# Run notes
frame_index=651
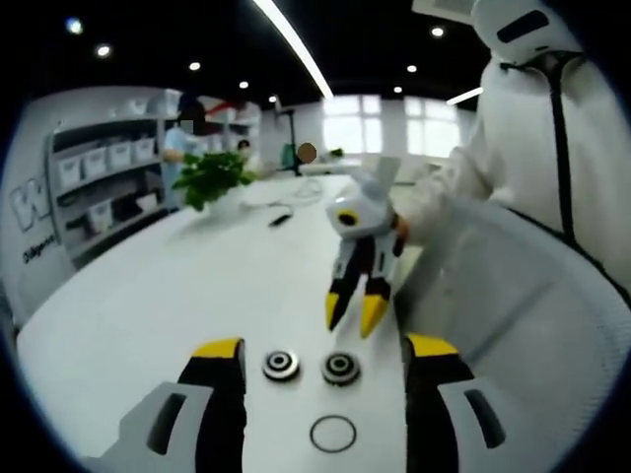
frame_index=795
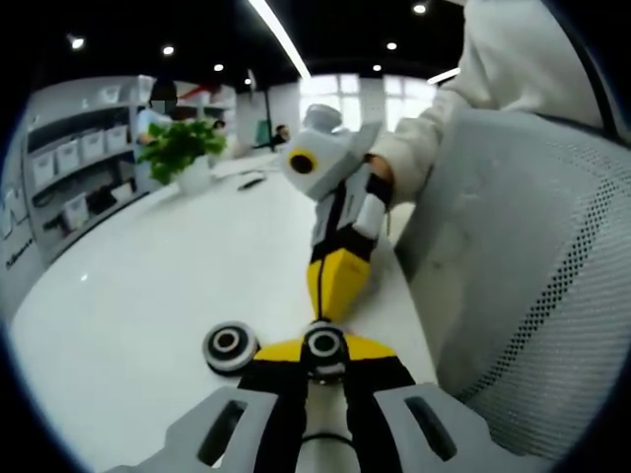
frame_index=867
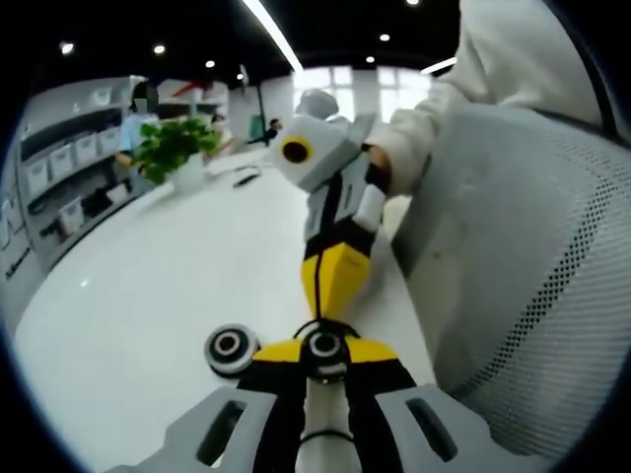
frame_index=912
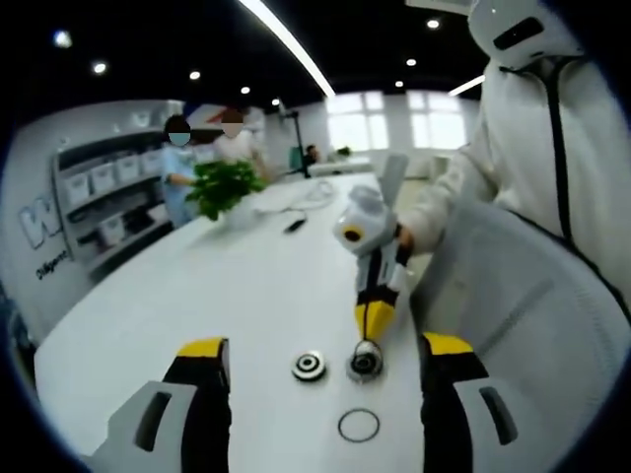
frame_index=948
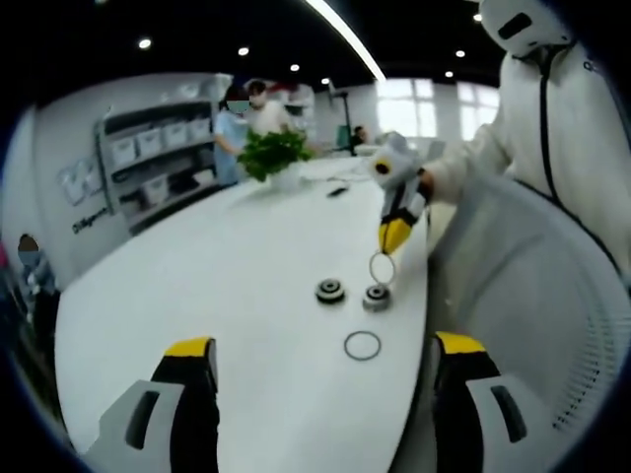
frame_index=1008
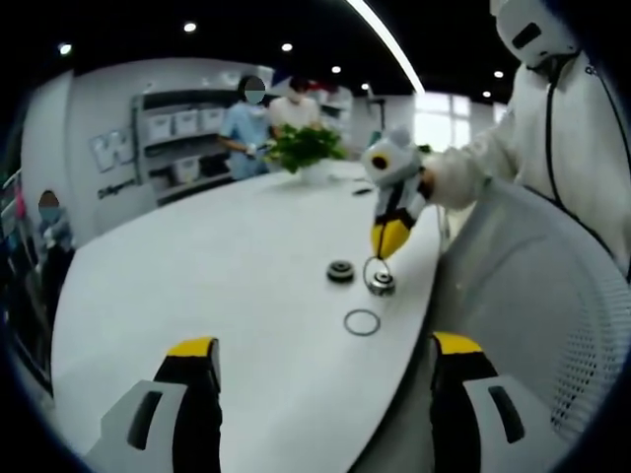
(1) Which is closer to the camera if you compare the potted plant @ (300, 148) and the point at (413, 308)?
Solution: the point at (413, 308)
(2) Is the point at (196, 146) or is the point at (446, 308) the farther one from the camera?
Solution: the point at (196, 146)
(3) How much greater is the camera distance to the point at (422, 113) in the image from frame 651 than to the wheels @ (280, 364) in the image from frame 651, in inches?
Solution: 145.9 in
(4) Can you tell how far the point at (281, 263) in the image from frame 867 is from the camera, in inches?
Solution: 9.1 in
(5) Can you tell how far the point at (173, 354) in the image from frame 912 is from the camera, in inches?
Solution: 10.2 in
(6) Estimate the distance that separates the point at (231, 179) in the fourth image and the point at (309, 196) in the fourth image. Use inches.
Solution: 21.4 in
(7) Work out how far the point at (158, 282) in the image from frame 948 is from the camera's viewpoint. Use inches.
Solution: 15.1 in
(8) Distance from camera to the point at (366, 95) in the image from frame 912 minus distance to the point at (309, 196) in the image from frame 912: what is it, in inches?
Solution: 111.6 in
